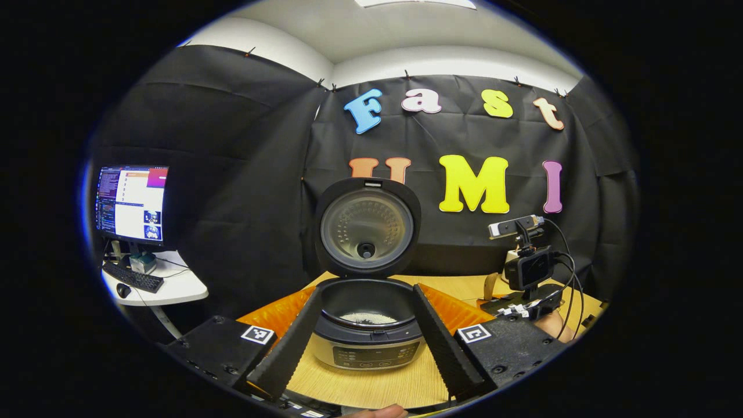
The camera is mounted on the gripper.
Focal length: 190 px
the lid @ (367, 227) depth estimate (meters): 0.41
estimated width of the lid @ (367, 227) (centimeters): 22
